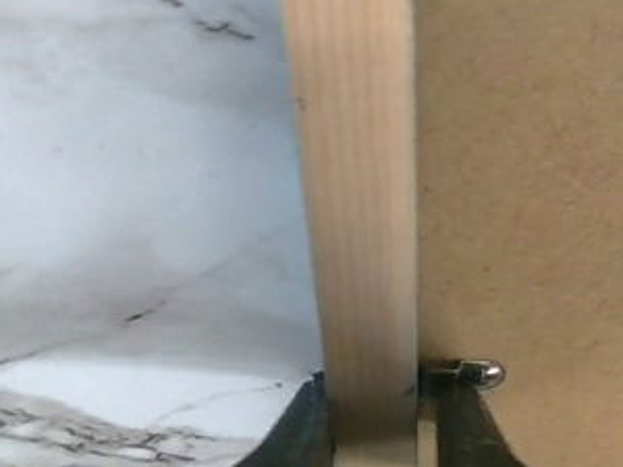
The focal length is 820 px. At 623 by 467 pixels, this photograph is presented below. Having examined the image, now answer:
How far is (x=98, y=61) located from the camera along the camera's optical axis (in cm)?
11.6

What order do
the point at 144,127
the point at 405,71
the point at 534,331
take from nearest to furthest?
the point at 405,71 → the point at 144,127 → the point at 534,331

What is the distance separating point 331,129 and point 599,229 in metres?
0.05

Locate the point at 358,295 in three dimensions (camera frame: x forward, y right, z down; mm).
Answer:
(120, 7, 9)

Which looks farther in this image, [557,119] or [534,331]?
[534,331]

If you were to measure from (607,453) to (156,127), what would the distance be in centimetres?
11.3

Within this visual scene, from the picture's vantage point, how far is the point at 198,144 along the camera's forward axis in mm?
124

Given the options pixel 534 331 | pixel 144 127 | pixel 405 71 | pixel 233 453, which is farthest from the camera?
pixel 233 453

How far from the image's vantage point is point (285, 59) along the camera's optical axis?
11.5 centimetres

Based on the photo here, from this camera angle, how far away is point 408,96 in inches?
4.02

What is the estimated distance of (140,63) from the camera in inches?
4.56

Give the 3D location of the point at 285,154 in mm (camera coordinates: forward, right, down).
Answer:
(125, -4, -12)

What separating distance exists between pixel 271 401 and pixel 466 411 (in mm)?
51

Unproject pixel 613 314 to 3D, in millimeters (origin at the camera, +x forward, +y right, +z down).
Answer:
(140, 54, 14)

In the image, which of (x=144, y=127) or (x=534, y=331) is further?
(x=534, y=331)

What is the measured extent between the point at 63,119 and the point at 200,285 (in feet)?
0.12

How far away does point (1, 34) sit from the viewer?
11.4 cm

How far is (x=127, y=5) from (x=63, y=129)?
0.02 metres

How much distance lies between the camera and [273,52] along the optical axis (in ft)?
0.38

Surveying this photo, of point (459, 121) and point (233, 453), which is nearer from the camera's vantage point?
point (459, 121)

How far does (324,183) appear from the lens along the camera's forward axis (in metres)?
0.11

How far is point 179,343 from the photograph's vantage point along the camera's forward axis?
15.0 centimetres
